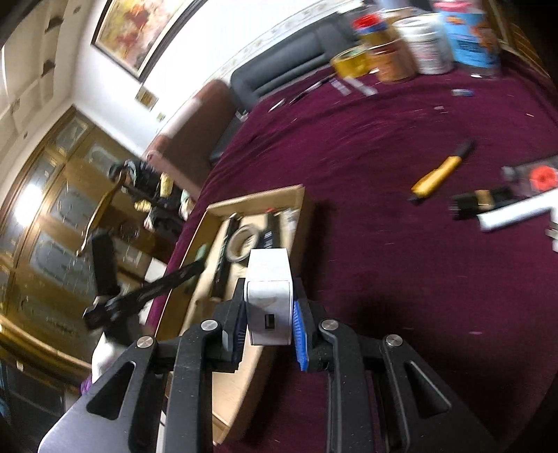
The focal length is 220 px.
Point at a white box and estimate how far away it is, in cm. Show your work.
Position in the image: (269, 307)
Edges: (244, 297), (293, 297)
Span in pixels = 293 − 244 = 49 px
Real span ≈ 2.5 cm
Depth = focal length × real span / span in pixels = 220 × 2.5 / 49 = 11.2 cm
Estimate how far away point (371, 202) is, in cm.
21.1
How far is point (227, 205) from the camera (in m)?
0.330
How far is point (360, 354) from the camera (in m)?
0.061
